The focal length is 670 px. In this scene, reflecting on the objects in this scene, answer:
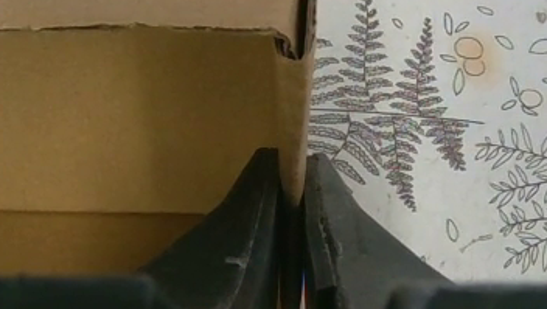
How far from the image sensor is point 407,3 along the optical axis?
211 millimetres

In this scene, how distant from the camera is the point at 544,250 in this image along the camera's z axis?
0.19 metres

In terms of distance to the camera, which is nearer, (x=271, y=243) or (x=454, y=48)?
(x=271, y=243)

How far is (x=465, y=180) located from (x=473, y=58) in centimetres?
3.9

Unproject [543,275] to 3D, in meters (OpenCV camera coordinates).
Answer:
(0.076, 0.034, 0.190)

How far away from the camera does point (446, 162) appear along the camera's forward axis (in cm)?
19.8

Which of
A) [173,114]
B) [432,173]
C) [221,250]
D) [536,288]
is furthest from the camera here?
[432,173]

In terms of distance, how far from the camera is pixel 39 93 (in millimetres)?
161

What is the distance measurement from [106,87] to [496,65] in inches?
4.68

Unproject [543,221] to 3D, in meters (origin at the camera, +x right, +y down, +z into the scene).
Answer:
(0.078, 0.019, 0.194)

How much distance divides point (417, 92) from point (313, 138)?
0.116 feet

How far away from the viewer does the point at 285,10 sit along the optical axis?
0.10 meters

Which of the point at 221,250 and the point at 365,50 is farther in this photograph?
the point at 365,50

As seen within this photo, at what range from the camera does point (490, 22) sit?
0.687 feet

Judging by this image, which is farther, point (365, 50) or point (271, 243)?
point (365, 50)

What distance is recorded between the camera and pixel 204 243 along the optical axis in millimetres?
95

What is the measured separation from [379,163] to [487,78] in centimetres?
4.4

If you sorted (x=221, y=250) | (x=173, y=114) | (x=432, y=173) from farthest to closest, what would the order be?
1. (x=432, y=173)
2. (x=173, y=114)
3. (x=221, y=250)

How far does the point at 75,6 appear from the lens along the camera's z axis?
0.10 m

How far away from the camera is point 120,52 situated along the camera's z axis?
154 millimetres

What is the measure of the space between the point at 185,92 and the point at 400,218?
0.244 ft

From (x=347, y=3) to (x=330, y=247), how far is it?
13.3 centimetres

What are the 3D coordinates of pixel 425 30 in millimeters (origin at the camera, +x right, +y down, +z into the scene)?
(48, -39, 208)
